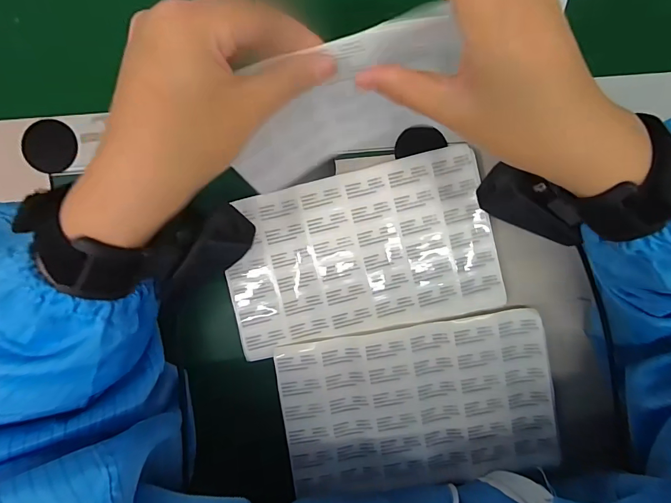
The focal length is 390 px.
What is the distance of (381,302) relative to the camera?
0.943ft

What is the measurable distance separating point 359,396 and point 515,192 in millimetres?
177

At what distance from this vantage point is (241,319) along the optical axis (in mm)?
295

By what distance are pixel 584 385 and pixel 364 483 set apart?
0.182 meters

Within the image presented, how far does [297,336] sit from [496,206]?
0.546ft

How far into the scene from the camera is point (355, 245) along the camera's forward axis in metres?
0.286

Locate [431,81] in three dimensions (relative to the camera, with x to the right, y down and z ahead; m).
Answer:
(0.042, -0.073, 0.167)

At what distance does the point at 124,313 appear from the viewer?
20.9cm

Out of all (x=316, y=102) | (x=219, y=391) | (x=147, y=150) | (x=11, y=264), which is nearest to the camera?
(x=147, y=150)

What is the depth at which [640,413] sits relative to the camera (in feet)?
0.757

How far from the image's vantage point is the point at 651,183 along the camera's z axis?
0.156 meters

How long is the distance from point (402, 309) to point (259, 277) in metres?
0.107

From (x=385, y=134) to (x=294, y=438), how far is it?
23.1cm

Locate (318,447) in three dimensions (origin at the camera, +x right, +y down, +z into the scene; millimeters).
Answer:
(-12, 144, 291)

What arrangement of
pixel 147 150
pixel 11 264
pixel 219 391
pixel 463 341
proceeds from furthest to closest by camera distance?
pixel 219 391 > pixel 463 341 > pixel 11 264 > pixel 147 150

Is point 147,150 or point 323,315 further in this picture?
point 323,315

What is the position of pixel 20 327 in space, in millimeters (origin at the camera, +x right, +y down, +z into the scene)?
(-146, 35, 195)

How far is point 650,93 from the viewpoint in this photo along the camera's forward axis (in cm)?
38.6

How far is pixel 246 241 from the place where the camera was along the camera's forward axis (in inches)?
8.59

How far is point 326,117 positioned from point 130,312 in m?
0.153

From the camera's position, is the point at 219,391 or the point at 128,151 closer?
the point at 128,151

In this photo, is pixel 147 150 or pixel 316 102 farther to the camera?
pixel 316 102

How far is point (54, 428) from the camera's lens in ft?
0.716
